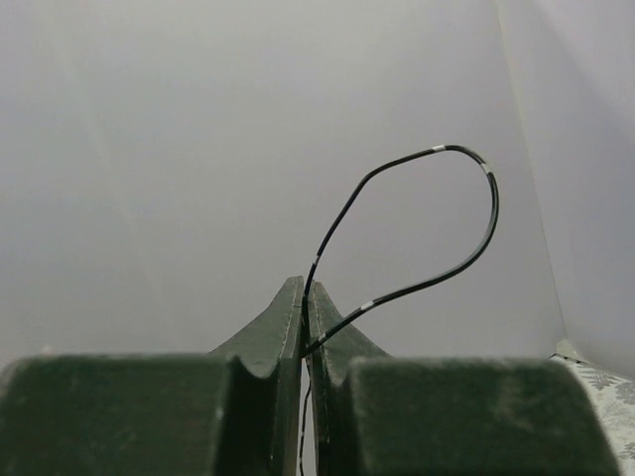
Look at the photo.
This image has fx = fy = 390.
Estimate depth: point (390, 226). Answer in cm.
74.5 centimeters
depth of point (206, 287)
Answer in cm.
62.4 centimeters
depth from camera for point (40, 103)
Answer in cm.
52.9 centimeters
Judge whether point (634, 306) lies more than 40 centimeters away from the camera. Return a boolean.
true
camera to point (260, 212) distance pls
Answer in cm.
65.0 centimeters
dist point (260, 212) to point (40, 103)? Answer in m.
0.344 meters
